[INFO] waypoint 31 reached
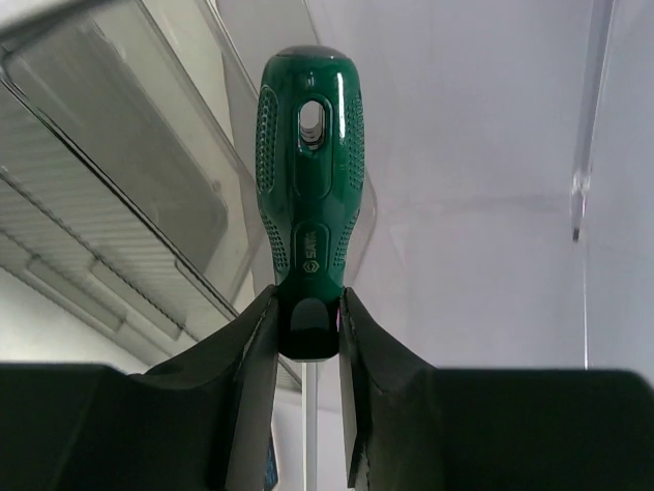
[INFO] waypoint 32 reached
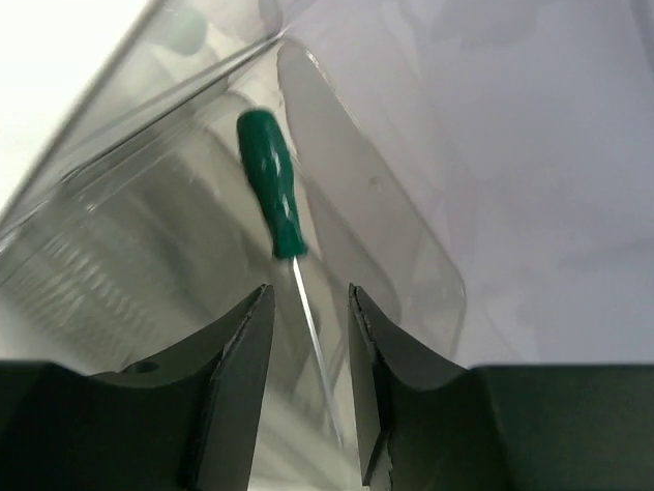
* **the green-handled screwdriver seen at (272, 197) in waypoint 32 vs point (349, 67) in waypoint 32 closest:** green-handled screwdriver seen at (272, 197) in waypoint 32
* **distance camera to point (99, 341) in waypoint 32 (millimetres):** 277
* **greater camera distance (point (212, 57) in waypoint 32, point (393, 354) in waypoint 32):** point (212, 57) in waypoint 32
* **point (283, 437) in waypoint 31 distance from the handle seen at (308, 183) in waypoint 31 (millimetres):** 492
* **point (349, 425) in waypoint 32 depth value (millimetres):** 427
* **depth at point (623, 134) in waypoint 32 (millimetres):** 291
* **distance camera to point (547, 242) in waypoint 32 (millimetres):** 342
